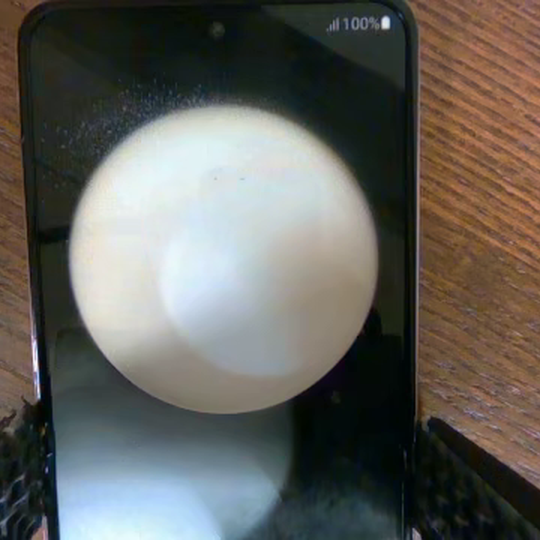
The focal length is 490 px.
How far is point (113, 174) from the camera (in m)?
0.085
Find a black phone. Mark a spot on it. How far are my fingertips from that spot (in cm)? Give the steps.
Where the fingertips would meet: pixel (233, 443), depth ≈ 9.5 cm
Black phone: pixel (291, 470), depth ≈ 9.1 cm
Forward = object depth − fingertip depth = 9.1 − 9.5 = -0.4 cm
Right of the fingertips ≈ 1.1 cm
Down from the fingertips ≈ 0.4 cm
Straight-line distance = √(forward² + right² + down²) = √((-0.4)² + 1.1² + 0.4²) = 1.2 cm
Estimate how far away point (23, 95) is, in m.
0.088
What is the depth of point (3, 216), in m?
0.103
